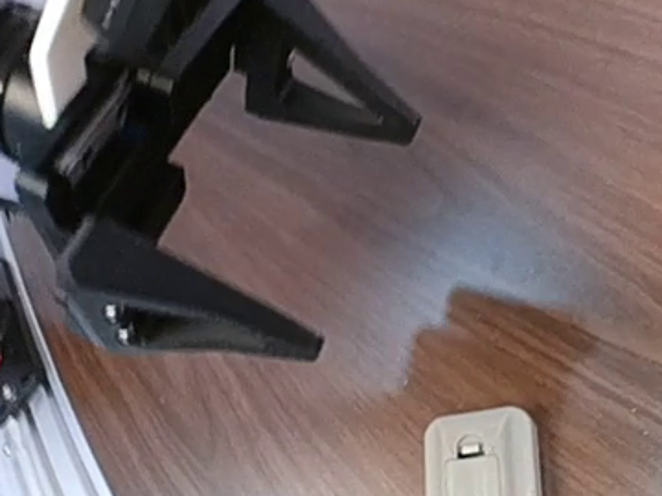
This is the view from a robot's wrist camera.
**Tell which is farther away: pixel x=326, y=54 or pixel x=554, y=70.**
Pixel x=554, y=70

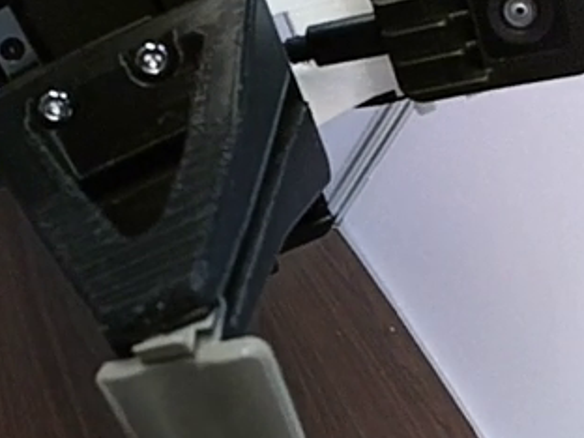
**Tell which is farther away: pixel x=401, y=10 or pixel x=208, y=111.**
Pixel x=401, y=10

